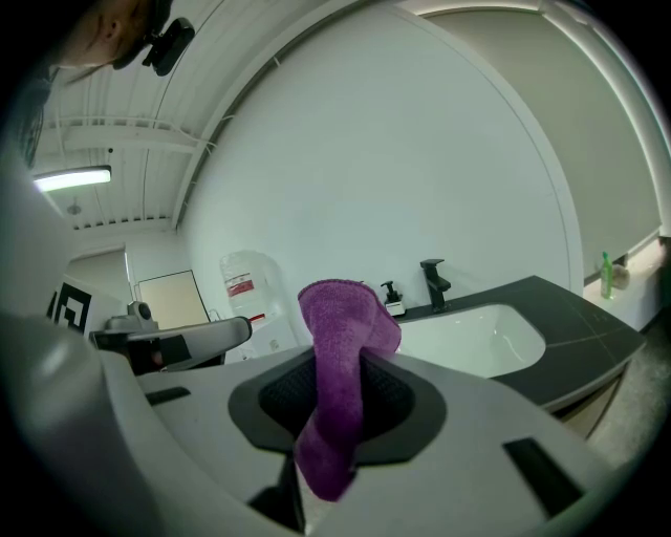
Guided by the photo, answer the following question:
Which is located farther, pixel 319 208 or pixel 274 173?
pixel 274 173

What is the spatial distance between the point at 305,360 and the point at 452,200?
0.679 meters

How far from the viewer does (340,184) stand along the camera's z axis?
2.260 ft

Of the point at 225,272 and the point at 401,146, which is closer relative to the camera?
the point at 401,146

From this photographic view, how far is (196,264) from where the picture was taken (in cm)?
192.2

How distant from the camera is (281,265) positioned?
966 millimetres

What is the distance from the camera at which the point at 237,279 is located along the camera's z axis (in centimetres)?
87.3

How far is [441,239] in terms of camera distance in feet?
1.765

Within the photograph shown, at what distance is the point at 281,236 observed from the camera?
922mm

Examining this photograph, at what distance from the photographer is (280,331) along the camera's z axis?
0.939 metres

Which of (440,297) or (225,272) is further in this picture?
(225,272)

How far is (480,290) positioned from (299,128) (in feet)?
3.974

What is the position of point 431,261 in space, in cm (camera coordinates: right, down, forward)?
(32.5, -2.1, 50.1)

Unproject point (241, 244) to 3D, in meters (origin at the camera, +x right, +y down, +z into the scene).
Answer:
(-0.771, -0.183, 1.156)

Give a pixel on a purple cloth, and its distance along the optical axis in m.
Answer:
(338, 391), 0.074 m

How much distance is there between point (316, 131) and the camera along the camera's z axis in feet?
2.257

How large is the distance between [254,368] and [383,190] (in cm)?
69.6

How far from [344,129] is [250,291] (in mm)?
1038
